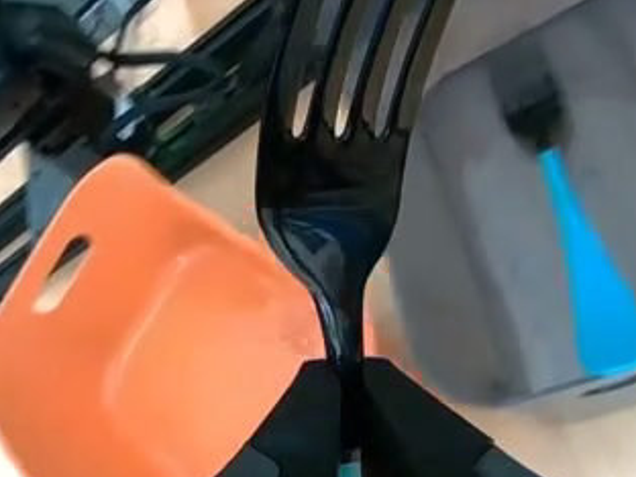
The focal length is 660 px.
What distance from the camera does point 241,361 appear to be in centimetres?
33.2

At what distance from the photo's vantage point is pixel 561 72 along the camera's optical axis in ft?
0.992

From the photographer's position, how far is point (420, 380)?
283 millimetres

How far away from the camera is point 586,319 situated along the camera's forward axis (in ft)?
0.616

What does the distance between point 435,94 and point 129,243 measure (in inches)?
6.95

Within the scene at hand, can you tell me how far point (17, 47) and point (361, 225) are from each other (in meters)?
0.270

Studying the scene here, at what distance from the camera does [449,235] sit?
0.993ft

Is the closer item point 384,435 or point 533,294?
point 384,435

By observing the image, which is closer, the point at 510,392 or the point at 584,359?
the point at 584,359

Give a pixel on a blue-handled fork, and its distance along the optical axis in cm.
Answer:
[335, 204], 10.9 cm

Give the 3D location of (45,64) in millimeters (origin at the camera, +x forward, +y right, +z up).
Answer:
(329, -138, 88)

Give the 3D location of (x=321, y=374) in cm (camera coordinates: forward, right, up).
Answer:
(9.6, 0.0, -2.0)

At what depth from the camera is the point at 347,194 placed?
109 mm

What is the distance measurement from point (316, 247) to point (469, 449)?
44 millimetres

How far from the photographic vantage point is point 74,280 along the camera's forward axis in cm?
34.3

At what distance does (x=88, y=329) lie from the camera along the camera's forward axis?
1.175 feet

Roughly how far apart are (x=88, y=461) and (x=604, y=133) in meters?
0.277

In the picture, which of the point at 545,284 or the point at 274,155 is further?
the point at 545,284
